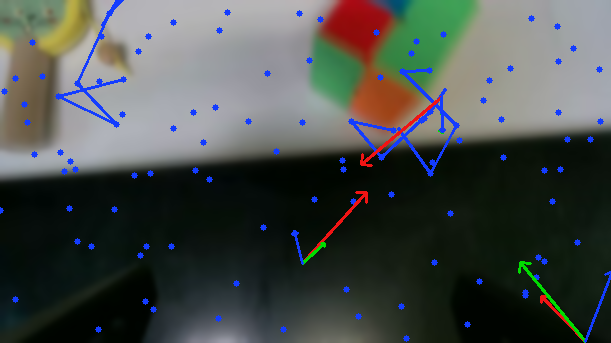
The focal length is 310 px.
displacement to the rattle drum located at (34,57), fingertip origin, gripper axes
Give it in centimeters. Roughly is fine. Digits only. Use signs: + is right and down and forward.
[-14, -5, 9]

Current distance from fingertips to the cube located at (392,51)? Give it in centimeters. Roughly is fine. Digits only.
9

